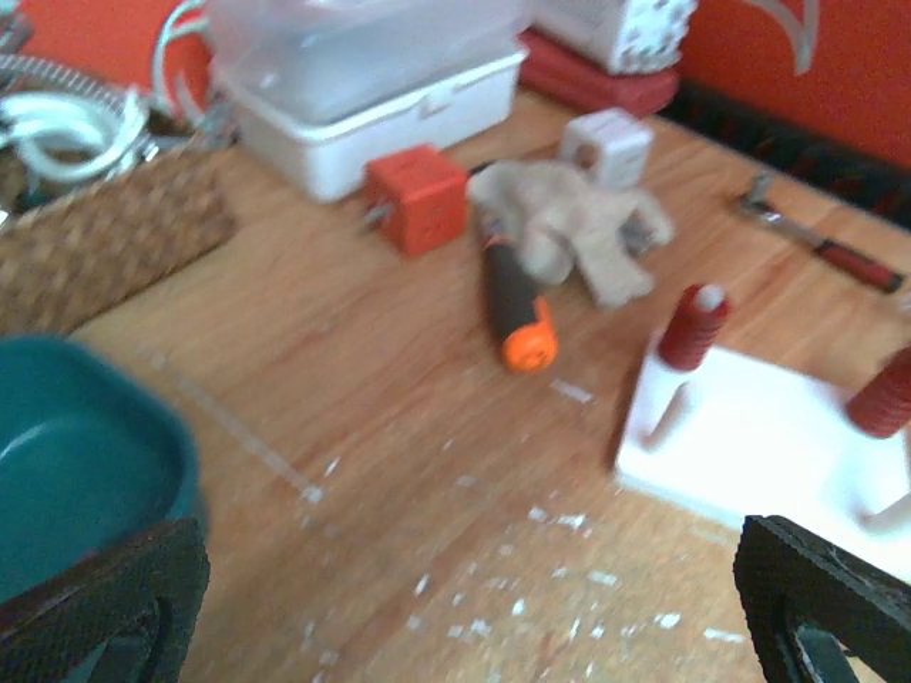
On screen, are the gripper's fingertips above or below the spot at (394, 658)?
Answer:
above
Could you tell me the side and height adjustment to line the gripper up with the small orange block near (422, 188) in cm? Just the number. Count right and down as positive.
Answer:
(-3.6, -0.2)
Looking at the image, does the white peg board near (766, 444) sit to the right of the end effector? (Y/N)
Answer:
Y
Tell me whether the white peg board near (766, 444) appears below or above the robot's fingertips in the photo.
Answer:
above
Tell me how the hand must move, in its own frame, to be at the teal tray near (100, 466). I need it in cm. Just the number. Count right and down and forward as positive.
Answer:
(-20.6, 12.0, 17.4)
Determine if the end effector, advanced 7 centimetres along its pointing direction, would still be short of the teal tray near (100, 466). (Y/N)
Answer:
Y
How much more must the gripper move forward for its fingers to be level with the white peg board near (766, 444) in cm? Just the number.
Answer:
20.1
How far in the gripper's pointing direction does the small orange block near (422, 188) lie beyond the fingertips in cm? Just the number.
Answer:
34.4
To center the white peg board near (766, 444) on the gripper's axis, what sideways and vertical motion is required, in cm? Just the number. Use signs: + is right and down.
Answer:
(17.6, 12.1)
